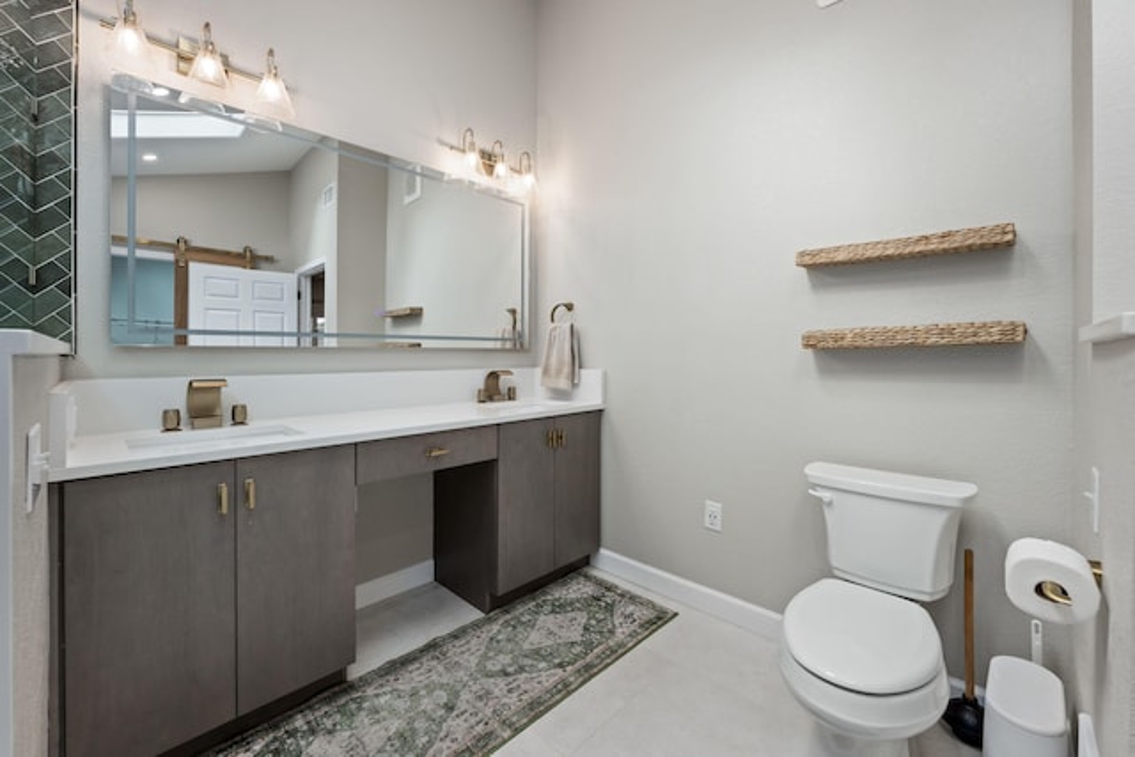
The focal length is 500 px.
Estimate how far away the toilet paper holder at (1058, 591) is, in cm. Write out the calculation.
Edges: (1037, 593), (1102, 563)
Actual size ≈ 15.2 cm
Apparent size = √((1102 - 1037)² + (593 - 563)²) = 72 px
Distance from the camera = focal length · actual size / apparent size = 500 · 15.2 / 72 = 105.6 cm
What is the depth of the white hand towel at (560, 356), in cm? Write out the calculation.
Edges: (560, 322), (560, 391)
Actual size ≈ 35.8 cm
Apparent size = 391 - 322 = 69 px
Distance from the camera = focal length · actual size / apparent size = 500 · 35.8 / 69 = 259.4 cm
